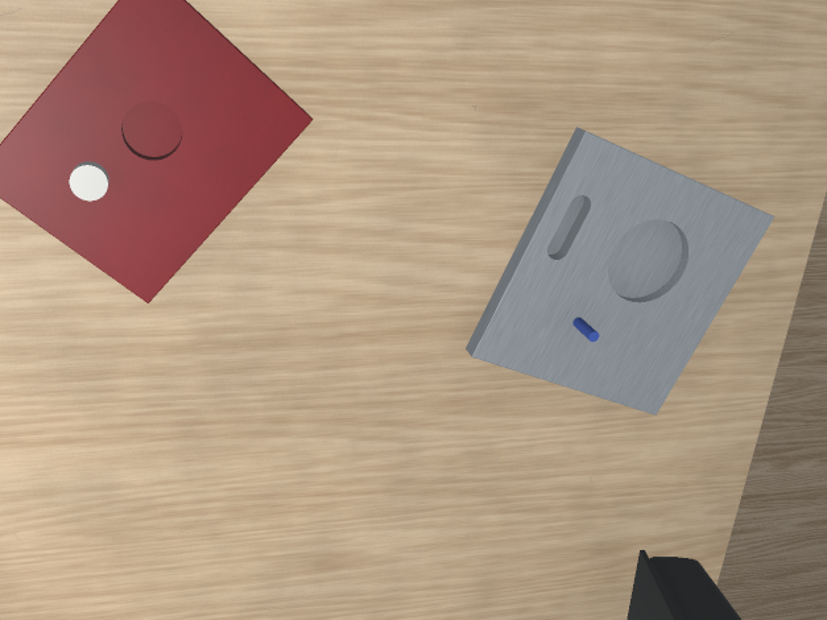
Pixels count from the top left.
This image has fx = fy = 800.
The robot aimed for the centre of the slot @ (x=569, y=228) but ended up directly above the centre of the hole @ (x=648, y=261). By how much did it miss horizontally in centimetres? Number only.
5.3

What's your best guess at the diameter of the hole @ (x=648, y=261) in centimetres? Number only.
4.7

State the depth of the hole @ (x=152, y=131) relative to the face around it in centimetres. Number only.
0.7

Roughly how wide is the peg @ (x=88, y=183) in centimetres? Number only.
1.6

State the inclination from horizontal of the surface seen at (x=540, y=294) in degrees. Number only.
0

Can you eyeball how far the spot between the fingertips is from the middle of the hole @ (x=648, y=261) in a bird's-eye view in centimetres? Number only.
23.5

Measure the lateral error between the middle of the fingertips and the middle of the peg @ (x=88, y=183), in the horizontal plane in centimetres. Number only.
5.7

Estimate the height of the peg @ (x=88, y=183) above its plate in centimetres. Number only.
0.7

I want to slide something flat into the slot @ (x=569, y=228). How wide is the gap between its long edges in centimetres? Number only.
1.2

